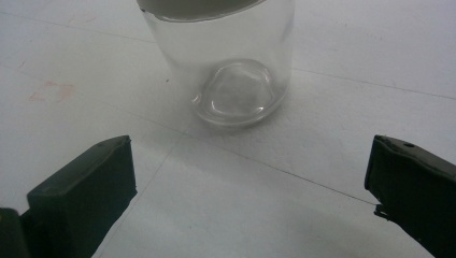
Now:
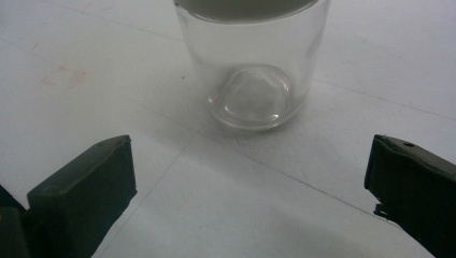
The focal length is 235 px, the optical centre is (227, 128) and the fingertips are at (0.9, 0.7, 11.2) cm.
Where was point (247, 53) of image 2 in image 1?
[224, 50]
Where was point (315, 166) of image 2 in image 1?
[301, 155]
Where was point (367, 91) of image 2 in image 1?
[350, 76]
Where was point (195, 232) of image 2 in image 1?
[185, 232]
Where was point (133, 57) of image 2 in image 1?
[118, 65]
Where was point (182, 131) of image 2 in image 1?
[168, 134]
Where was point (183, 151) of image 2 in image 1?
[170, 153]
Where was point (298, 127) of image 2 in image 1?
[282, 118]
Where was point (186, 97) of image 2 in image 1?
[171, 99]
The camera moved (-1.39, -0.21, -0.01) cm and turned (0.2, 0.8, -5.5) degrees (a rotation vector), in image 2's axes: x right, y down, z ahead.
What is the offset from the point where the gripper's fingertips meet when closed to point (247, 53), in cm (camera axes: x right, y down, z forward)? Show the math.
In image 1: (224, 50)
Lens distortion: small
Corrected for the turn = (224, 50) rotated by (-0.2, -0.8, 5.5) degrees = (228, 51)
Disparity in x = 228 - 247 = -19 px
Pixels from centre = 228 - 227 = 1 px
Depth = (focal length * move right - pixels from centre * move ahead) / disparity = (235 * (-1.39) - 1 * (-0.01)) / (-19) = (-326.65 - (-0.01)) / (-19) = -326.64 / (-19) = 17.2 cm
Right of the camera = (x - centre x) * depth / focal length = (247 - 227) * 17.2 / 235 = 1.5 cm
Down from the camera = (y - centre y) * depth / focal length = (53 - 128) * 17.2 / 235 = -5.5 cm
Offset = (right, down, depth) - fingertips = (1.5, -5.5, 17.2) - (0.9, 0.7, 11.2) = (0.6, -6.2, 6.0) cm
Between the fingers? no
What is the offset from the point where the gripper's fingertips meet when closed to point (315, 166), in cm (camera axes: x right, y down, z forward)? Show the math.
In image 1: (301, 155)
Lens distortion: small
Corrected for the turn = (301, 155) rotated by (-0.2, -0.8, 5.5) degrees = (294, 163)
Disparity in x = 294 - 315 = -21 px
Pixels from centre = 294 - 227 = 67 px
Depth = (focal length * move right - pixels from centre * move ahead) / disparity = (235 * (-1.39) - 67 * (-0.01)) / (-21) = (-326.65 - (-0.67)) / (-21) = -325.98 / (-21) = 15.5 cm
Right of the camera = (x - centre x) * depth / focal length = (315 - 227) * 15.5 / 235 = 5.8 cm
Down from the camera = (y - centre y) * depth / focal length = (166 - 128) * 15.5 / 235 = 2.5 cm
Offset = (right, down, depth) - fingertips = (5.8, 2.5, 15.5) - (0.9, 0.7, 11.2) = (4.9, 1.8, 4.3) cm
Between the fingers? no
